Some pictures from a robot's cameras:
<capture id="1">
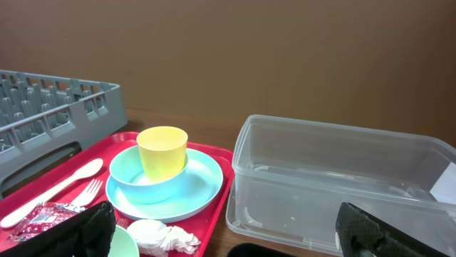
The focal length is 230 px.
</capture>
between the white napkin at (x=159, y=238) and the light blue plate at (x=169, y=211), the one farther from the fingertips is the light blue plate.
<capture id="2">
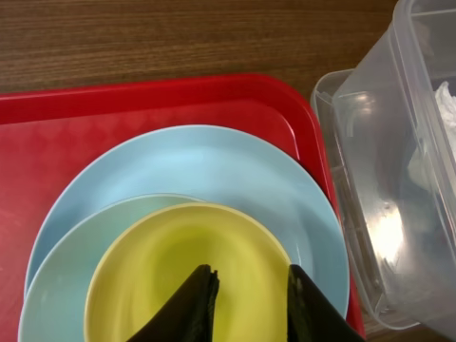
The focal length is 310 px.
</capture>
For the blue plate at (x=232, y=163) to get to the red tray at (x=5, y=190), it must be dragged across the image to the left.
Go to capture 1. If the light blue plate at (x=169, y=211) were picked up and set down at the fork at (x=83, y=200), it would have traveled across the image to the left.
